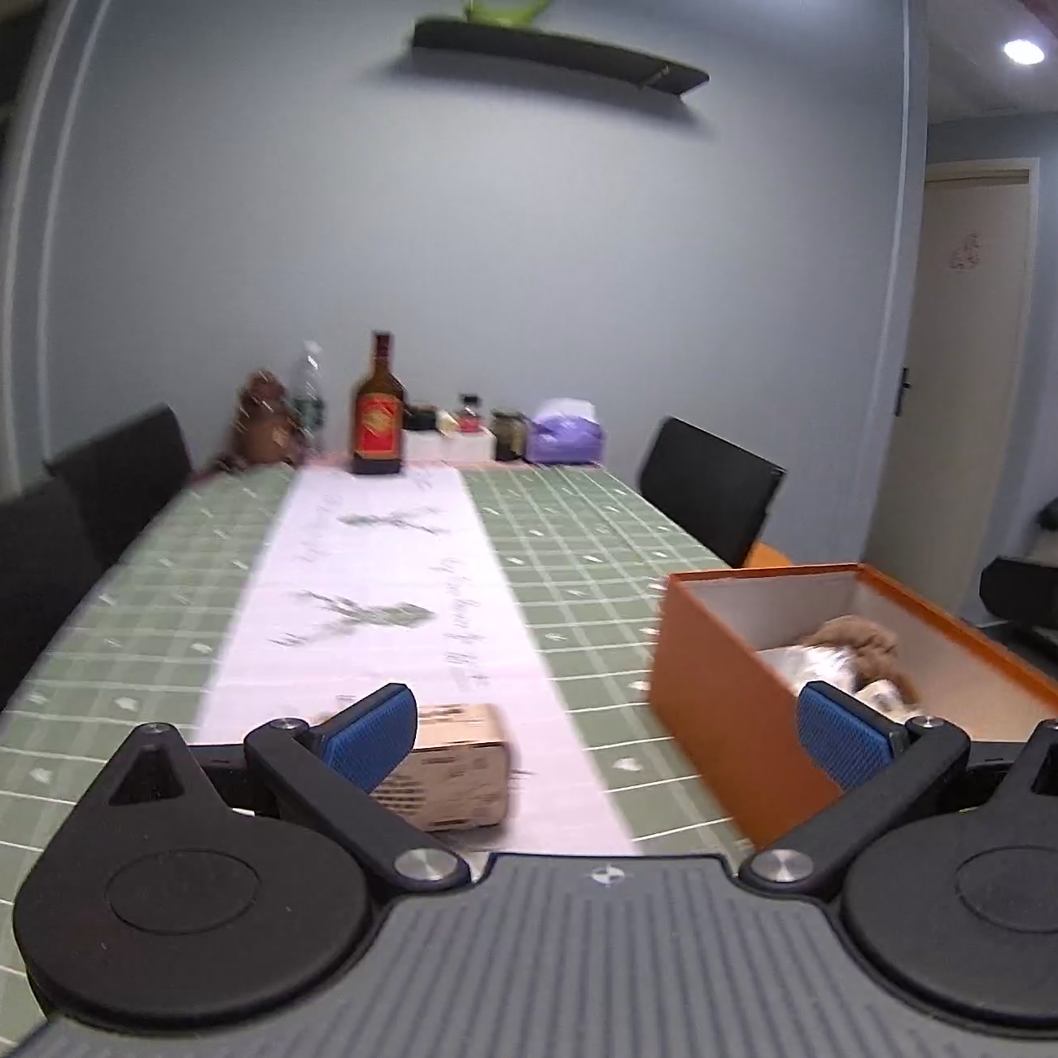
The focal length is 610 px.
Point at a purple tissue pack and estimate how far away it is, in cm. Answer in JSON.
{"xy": [566, 430], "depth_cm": 119.8}
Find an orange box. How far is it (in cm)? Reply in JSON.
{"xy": [718, 692], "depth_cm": 38.9}
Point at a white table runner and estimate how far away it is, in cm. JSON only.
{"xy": [376, 603], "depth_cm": 59.2}
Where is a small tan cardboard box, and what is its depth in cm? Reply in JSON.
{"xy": [449, 766], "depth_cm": 31.0}
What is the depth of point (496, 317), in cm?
114.0
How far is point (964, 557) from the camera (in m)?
2.355
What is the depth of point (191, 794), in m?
0.064
